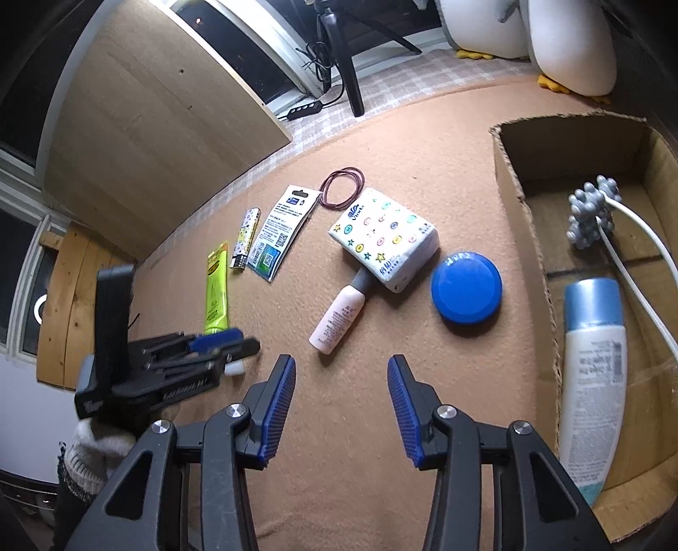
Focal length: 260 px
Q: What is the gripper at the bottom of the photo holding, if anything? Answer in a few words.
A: Nothing, its jaws are empty.
Q: Which of the point at (x=367, y=478) or the point at (x=532, y=412) is the shorter distance from the camera?
A: the point at (x=532, y=412)
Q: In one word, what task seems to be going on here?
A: Packing
Q: whats closer to the camera the open corrugated cardboard box near (x=521, y=199) or the point at (x=390, y=83)
A: the open corrugated cardboard box near (x=521, y=199)
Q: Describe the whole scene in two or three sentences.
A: An open black gripper with blue pads faces a brown surface with several small items on it, including a tissue pack, a round blue object, a small bottle, tubes and a dark hair tie or cord loop. On the right, an open cardboard box holds a white bottle with a blue cap and a grey knobbly object with white cords or handles. Another black gripper is on the left, and windows, a tripod and white plush-like figures with yellow feet are in the background.
